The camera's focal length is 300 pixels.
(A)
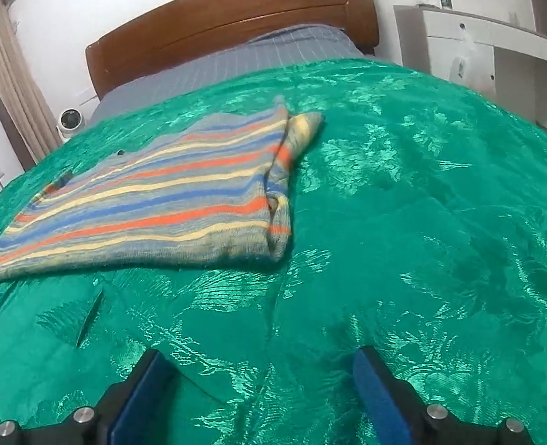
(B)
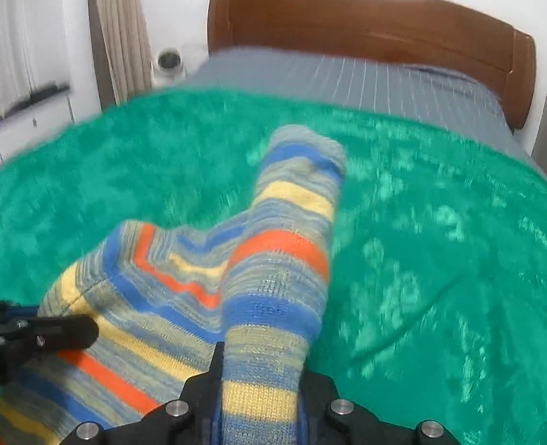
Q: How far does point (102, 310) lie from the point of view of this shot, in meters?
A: The z-distance from the camera to point (102, 310) is 0.144 meters.
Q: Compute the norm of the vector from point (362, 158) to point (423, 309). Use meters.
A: The vector from point (362, 158) to point (423, 309) has a length of 0.296 meters.
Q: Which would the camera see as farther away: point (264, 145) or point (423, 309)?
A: Between point (264, 145) and point (423, 309), the object deeper in the scene is point (264, 145).
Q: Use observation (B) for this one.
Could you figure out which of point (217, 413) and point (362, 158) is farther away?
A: Of the pair point (217, 413) and point (362, 158), the one farther out is point (362, 158).
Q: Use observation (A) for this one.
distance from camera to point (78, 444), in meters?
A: The camera's distance to point (78, 444) comes out to 0.045 meters.
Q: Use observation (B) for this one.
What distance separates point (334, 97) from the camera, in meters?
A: The distance between the lens and point (334, 97) is 0.925 meters.
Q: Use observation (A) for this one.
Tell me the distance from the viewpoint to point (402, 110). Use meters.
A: Point (402, 110) is at a depth of 0.297 meters.
